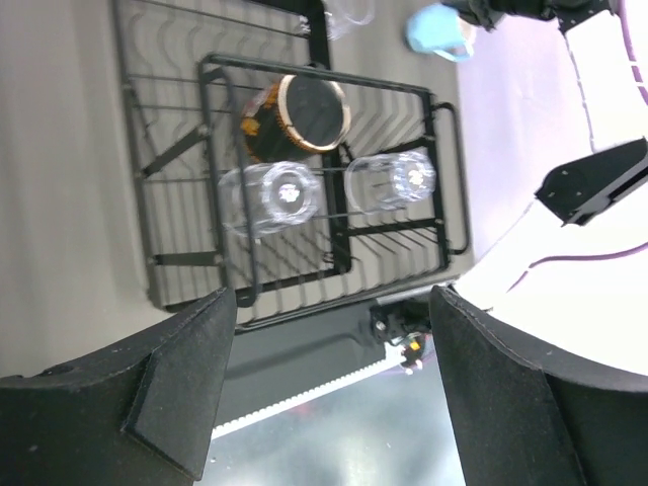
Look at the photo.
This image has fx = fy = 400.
Q: Say how far point 306,274 is from the rack located at 171,203.
A: Looks like 22.2 centimetres.
Q: Say how far point 584,29 is from point 589,327.
A: Looks like 57.8 centimetres.
Q: Say how far point 585,246 is from point 544,403.
A: Looks like 87.3 centimetres.
Q: Say how far point 475,136 is from point 81,365.
A: Looks like 99.9 centimetres.
Q: Tell me the distance from the viewpoint to point 81,365.
A: 7.6 centimetres.
Q: I wonder if point 306,274 is further away from the camera than the rack located at 171,203.
A: Yes.
